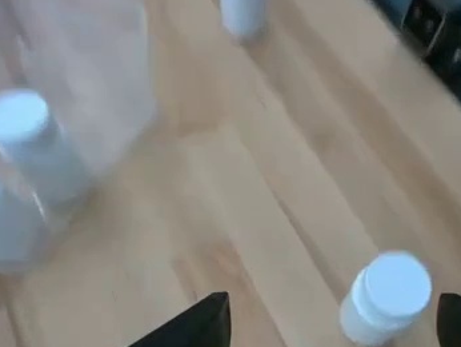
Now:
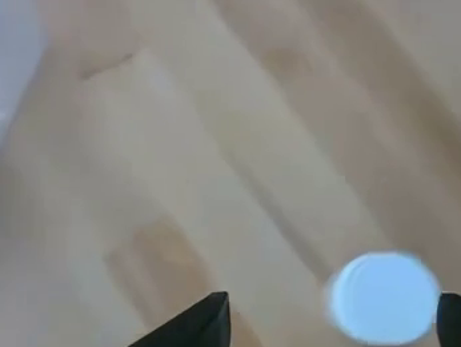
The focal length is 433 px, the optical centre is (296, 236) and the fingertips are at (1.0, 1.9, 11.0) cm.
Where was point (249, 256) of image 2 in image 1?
[285, 275]
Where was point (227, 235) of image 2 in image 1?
[269, 257]
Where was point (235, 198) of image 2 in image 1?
[279, 230]
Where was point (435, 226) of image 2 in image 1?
[434, 270]
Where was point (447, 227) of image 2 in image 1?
[443, 272]
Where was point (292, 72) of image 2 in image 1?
[330, 150]
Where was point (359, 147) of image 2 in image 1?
[377, 206]
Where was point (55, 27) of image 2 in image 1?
[166, 101]
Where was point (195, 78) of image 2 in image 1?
[259, 145]
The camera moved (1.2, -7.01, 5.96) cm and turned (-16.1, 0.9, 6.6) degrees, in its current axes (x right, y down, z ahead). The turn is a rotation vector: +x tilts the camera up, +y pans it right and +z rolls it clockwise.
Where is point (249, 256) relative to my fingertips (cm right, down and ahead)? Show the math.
Same point in image 1: (285, 275)
Lens distortion: small
Corrected for the turn = (285, 275) rotated by (16.1, -0.9, -6.6) degrees = (275, 154)
Parallax in y = 154 - 256 = -102 px
Pixels from centre = 154 - 236 = -82 px
Depth = (focal length × move down - pixels from centre × move ahead) / parallax = (433 × (-7.01) - (-82) × 5.96) / (-102) = (-3035.33 - (-488.72)) / (-102) = -2546.61 / (-102) = 25.0 cm
Right of the camera = (x - centre x) × depth / focal length = (249 - 296) × 25.0 / 433 = -2.7 cm
Down from the camera = (y - centre y) × depth / focal length = (256 - 236) × 25.0 / 433 = 1.2 cm
From the fingertips = (right, down, depth) - fingertips = (-2.7, 1.2, 25.0) - (1.0, 1.9, 11.0) = (-3.7, -0.7, 14.0) cm
Between the fingers? no
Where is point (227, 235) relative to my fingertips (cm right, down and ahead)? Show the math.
Same point in image 1: (269, 257)
Lens distortion: small
Corrected for the turn = (269, 257) rotated by (16.1, -0.9, -6.6) degrees = (257, 137)
Parallax in y = 137 - 235 = -98 px
Pixels from centre = 137 - 236 = -99 px
Depth = (focal length × move down - pixels from centre × move ahead) / parallax = (433 × (-7.01) - (-99) × 5.96) / (-98) = (-3035.33 - (-590.04)) / (-98) = -2445.29 / (-98) = 25.0 cm
Right of the camera = (x - centre x) × depth / focal length = (227 - 296) × 25.0 / 433 = -4.0 cm
Down from the camera = (y - centre y) × depth / focal length = (235 - 236) × 25.0 / 433 = -0.1 cm
From the fingertips = (right, down, depth) - fingertips = (-4.0, -0.1, 25.0) - (1.0, 1.9, 11.0) = (-5.0, -2.0, 14.0) cm
Between the fingers? no
